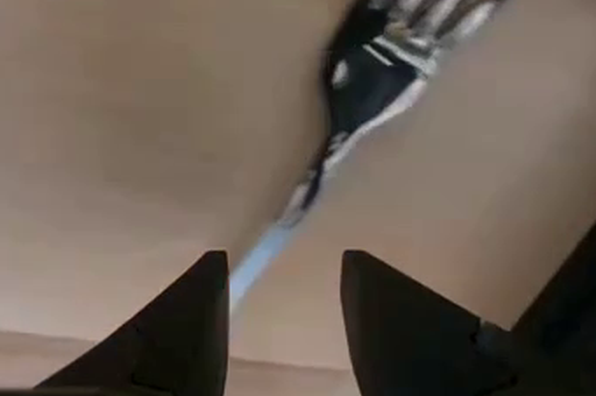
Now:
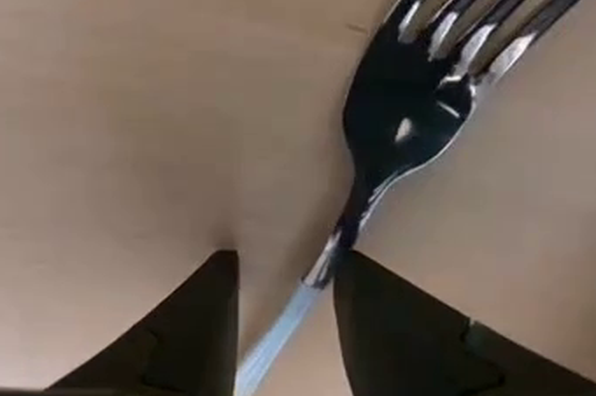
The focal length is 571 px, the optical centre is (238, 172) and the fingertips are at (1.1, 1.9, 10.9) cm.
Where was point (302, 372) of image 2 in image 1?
[270, 304]
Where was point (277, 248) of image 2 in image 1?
[252, 190]
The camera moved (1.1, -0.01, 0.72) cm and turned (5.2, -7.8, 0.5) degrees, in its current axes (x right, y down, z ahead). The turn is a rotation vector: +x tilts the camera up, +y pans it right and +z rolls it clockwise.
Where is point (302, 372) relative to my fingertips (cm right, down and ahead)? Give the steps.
Match in image 1: (270, 304)
Lens distortion: small
Corrected for the turn = (270, 304) rotated by (-5.2, 7.8, -0.5) degrees = (352, 362)
Shift in x = 352 - 302 = 50 px
Pixels from centre = 352 - 238 = 114 px
Depth = (focal length * move right - pixels from centre * move ahead) / shift = (571 * 1.1 - 114 * 0.72) / 50 = (628.1 - 82.08) / 50 = 546.02 / 50 = 10.9 cm
Right of the camera = (x - centre x) * depth / focal length = (302 - 238) * 10.9 / 571 = 1.2 cm
Down from the camera = (y - centre y) * depth / focal length = (372 - 172) * 10.9 / 571 = 3.8 cm
Offset = (right, down, depth) - fingertips = (1.2, 3.8, 10.9) - (1.1, 1.9, 10.9) = (0.1, 1.9, 0.0) cm
Is that point where the fingertips would close? no
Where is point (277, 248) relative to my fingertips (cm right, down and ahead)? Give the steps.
Match in image 1: (252, 190)
Lens distortion: small
Corrected for the turn = (252, 190) rotated by (-5.2, 7.8, -0.5) degrees = (331, 242)
Shift in x = 331 - 277 = 54 px
Pixels from centre = 331 - 238 = 93 px
Depth = (focal length * move right - pixels from centre * move ahead) / shift = (571 * 1.1 - 93 * 0.72) / 54 = (628.1 - 66.96) / 54 = 561.14 / 54 = 10.4 cm
Right of the camera = (x - centre x) * depth / focal length = (277 - 238) * 10.4 / 571 = 0.7 cm
Down from the camera = (y - centre y) * depth / focal length = (248 - 172) * 10.4 / 571 = 1.4 cm
Offset = (right, down, depth) - fingertips = (0.7, 1.4, 10.4) - (1.1, 1.9, 10.9) = (-0.4, -0.5, -0.5) cm
Is that point where the fingertips would close? yes
